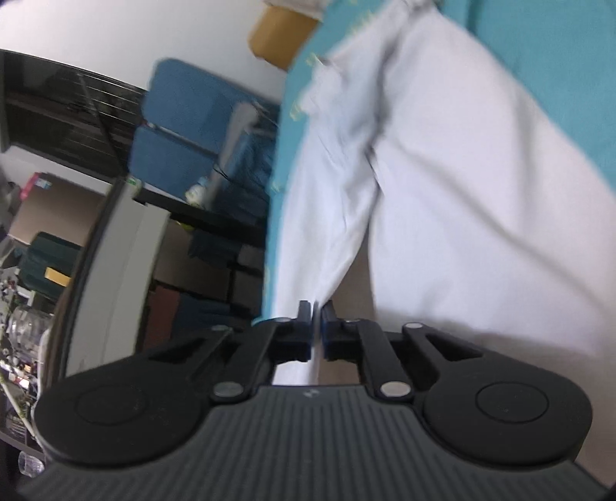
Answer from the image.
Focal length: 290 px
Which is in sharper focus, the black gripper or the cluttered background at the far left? The black gripper
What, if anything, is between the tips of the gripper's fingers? A fold of white cloth is between the fingertips.
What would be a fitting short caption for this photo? Robot gripper at a draped white cloth
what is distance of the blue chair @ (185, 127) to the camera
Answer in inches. 47.3
